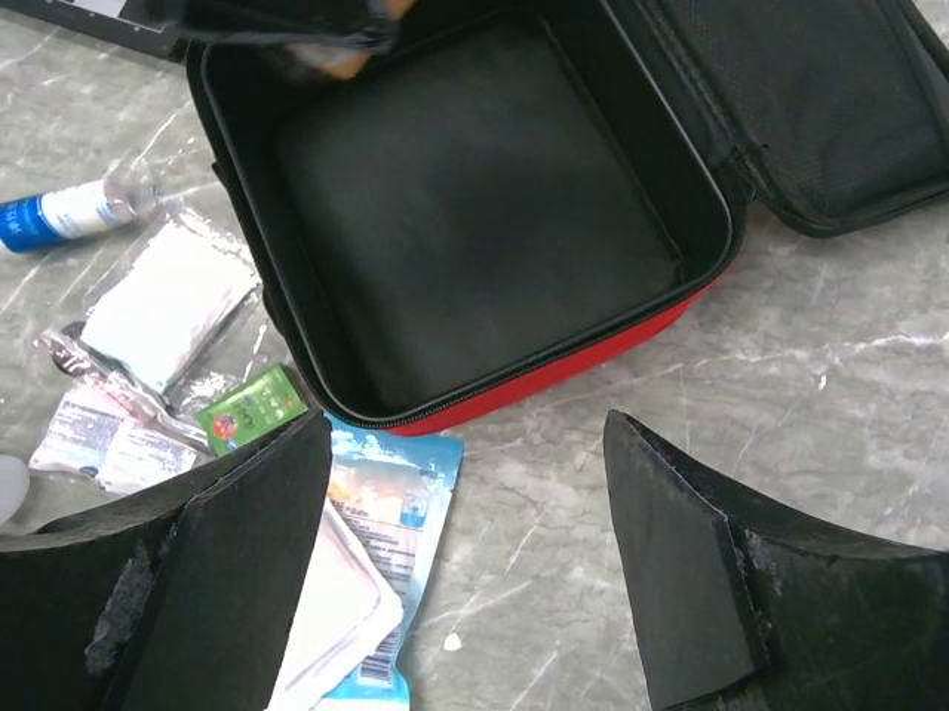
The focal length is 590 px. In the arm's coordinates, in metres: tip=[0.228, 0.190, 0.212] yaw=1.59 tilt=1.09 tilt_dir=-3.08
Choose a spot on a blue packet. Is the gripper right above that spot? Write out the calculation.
Blue packet: pixel (390, 482)
Going straight down, the gripper lands at: (510, 455)
Gap right in the image ≈ -0.070 m
Gap up in the image ≈ -0.016 m
Image right, in the arm's axes = (cos(yaw), sin(yaw)) = (cos(1.59), sin(1.59)) = (-0.019, 1.000)
Image up, in the arm's axes = (-sin(yaw), cos(yaw)) = (-1.000, -0.019)
Move = gap right × image right + gap up × image up = -0.070 × (-0.019, 1.000) + (-0.016) × (-1.000, -0.019) = (0.017, -0.070) m
Target = tip + move = (0.228, 0.190) + (0.017, -0.070) = (0.245, 0.120) m
Distance to move = √(0.017² + (-0.070)²) = 0.072 m
Lined up (within 0.02 m)? 0.072 ≥ 0.02, so no
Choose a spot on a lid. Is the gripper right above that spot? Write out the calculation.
Lid: pixel (822, 97)
Going straight down, the gripper lands at: (510, 455)
Gap right in the image ≈ 0.180 m
Gap up in the image ≈ 0.195 m
Image right, in the arm's axes = (cos(yaw), sin(yaw)) = (cos(1.59), sin(1.59)) = (-0.019, 1.000)
Image up, in the arm's axes = (-sin(yaw), cos(yaw)) = (-1.000, -0.019)
Move = gap right × image right + gap up × image up = 0.180 × (-0.019, 1.000) + 0.195 × (-1.000, -0.019) = (-0.198, 0.176) m
Target = tip + move = (0.228, 0.190) + (-0.198, 0.176) = (0.030, 0.366) m
Distance to move = √((-0.198)² + 0.176²) = 0.265 m
Lined up (within 0.02 m)? 0.265 ≥ 0.02, so no
